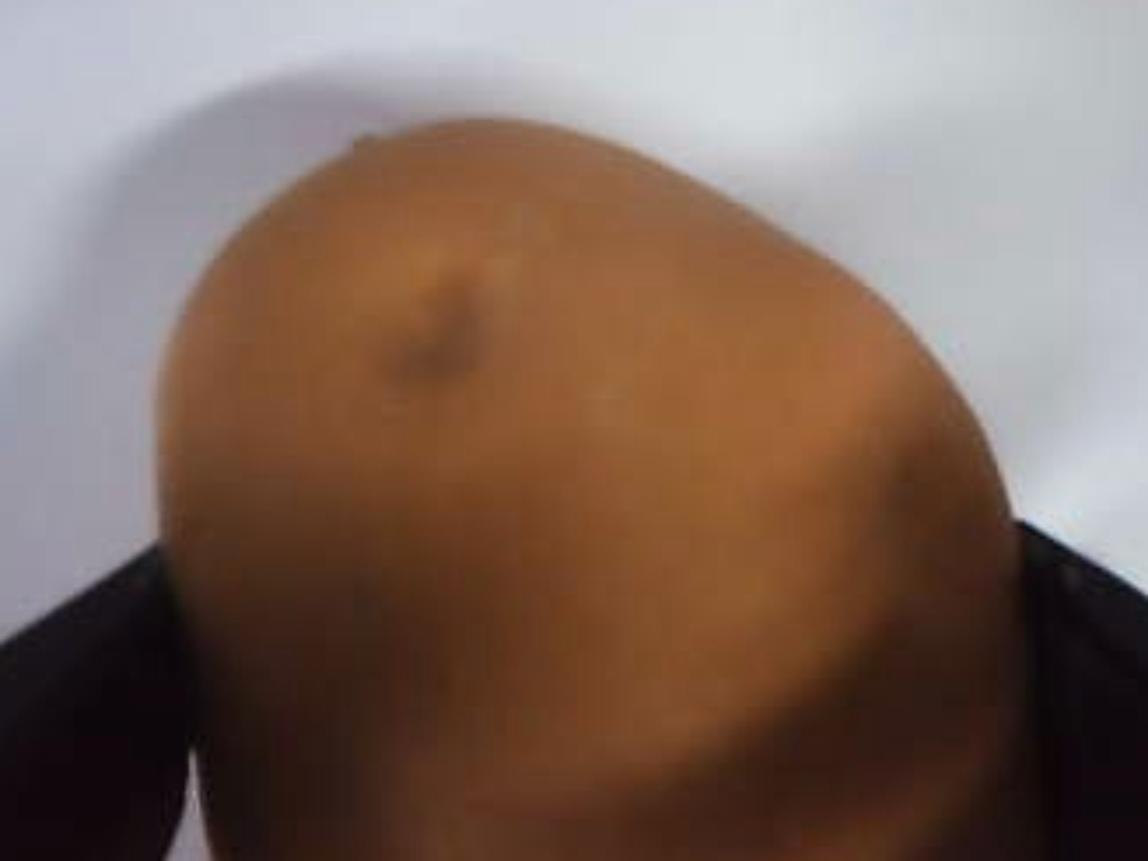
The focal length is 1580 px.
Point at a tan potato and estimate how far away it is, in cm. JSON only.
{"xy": [589, 523], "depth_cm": 10.5}
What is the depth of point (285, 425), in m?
0.113
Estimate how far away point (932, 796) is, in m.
0.109
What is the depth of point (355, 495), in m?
0.108
